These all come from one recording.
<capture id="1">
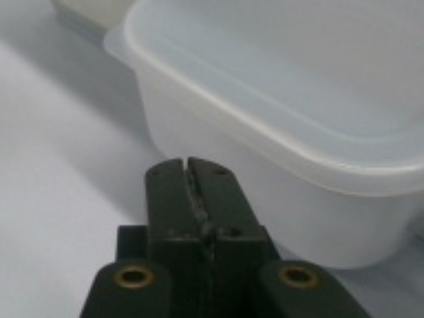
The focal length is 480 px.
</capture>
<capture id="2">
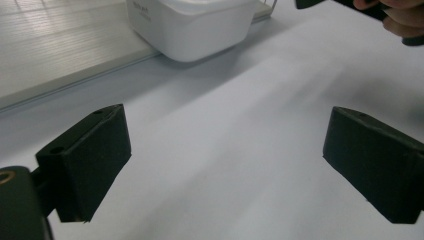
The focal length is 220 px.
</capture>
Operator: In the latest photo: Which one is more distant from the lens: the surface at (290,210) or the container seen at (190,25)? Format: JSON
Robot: {"result": "container seen at (190,25)"}
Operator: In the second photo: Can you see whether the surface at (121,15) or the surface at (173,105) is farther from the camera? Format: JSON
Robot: {"result": "surface at (121,15)"}
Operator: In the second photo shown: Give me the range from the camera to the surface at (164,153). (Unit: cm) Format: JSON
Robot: {"result_cm": 16.9}
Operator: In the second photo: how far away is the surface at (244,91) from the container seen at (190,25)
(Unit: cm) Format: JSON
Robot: {"result_cm": 9.0}
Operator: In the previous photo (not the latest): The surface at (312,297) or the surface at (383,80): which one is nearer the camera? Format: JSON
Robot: {"result": "surface at (312,297)"}
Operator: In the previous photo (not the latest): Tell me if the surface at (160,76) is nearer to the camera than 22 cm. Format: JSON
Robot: {"result": true}
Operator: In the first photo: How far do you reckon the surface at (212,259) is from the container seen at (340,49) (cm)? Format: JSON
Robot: {"result_cm": 11.5}
